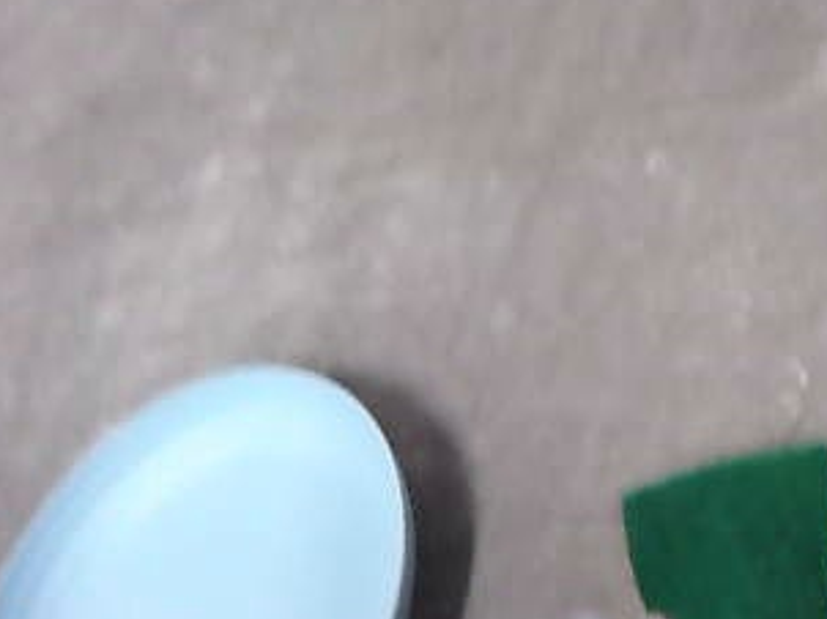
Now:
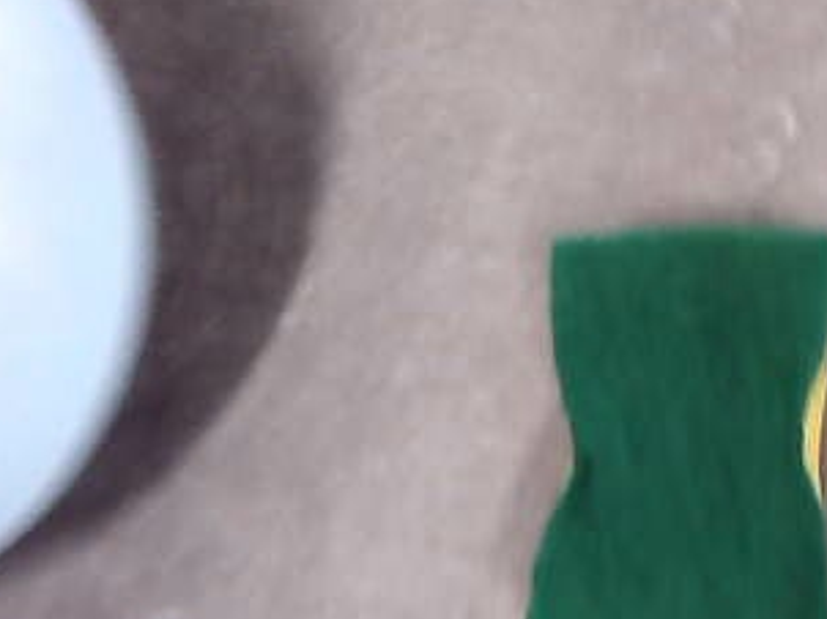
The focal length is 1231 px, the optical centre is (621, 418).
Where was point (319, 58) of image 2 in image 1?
[451, 410]
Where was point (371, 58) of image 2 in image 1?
[488, 401]
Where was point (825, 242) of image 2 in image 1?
[825, 448]
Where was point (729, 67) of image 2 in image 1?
[750, 345]
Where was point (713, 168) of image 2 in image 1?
[749, 421]
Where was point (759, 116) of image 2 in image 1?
[778, 375]
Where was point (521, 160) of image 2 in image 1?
[605, 448]
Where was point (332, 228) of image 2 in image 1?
[472, 530]
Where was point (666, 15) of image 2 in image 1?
[698, 320]
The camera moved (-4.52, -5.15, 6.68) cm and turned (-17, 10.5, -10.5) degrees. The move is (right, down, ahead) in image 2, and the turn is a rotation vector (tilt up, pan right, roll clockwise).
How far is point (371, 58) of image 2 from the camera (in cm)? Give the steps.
Match in image 1: (488, 401)
Lens distortion: small
Without the rotation = (488, 401) rotated by (17, -10.5, 10.5) degrees = (280, -33)
Parallax in x = 280 - 371 = -91 px
Pixels from centre = 280 - 621 = -341 px
Depth = (focal length * move right - pixels from centre * move ahead) / parallax = (1231 * (-4.52) - (-341) * 6.68) / (-91) = (-5564.12 - (-2277.88)) / (-91) = -3286.24 / (-91) = 36.1 cm
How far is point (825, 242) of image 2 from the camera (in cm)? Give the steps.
Match in image 1: (825, 448)
Lens distortion: small
Without the rotation = (825, 448) rotated by (17, -10.5, 10.5) degrees = (625, 95)
Parallax in x = 625 - 825 = -200 px
Pixels from centre = 625 - 621 = 4 px
Depth = (focal length * move right - pixels from centre * move ahead) / parallax = (1231 * (-4.52) - 4 * 6.68) / (-200) = (-5564.12 - 26.72) / (-200) = -5590.84 / (-200) = 28.0 cm
